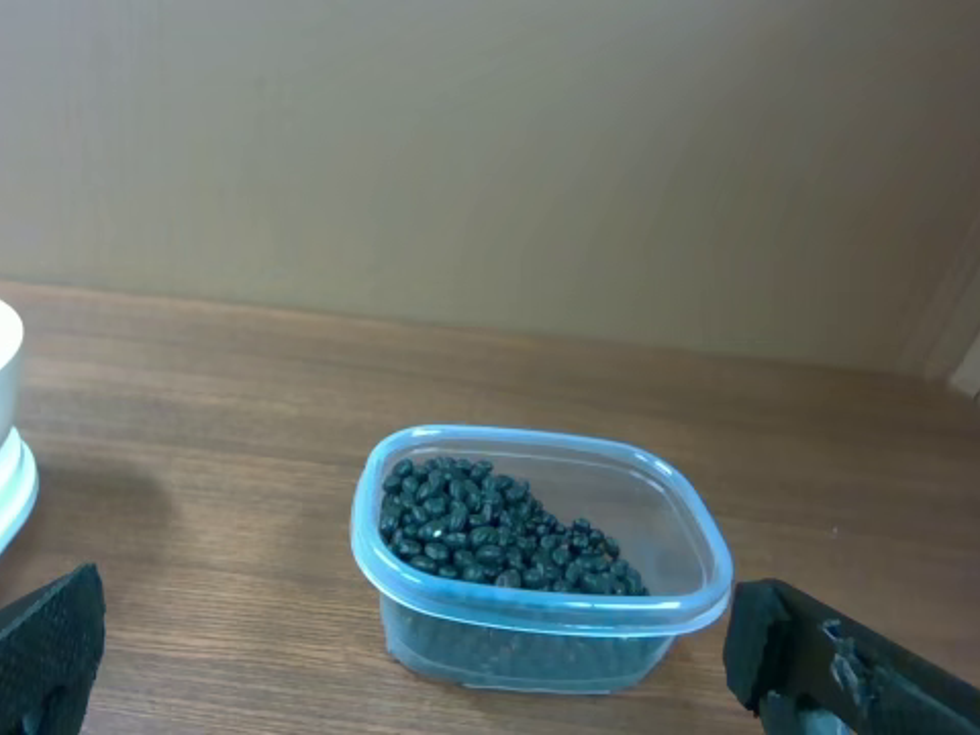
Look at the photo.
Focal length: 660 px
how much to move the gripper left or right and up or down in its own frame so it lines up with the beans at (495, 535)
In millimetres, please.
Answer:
29 to the right, 119 down
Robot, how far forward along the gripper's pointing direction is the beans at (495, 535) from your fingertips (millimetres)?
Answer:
163
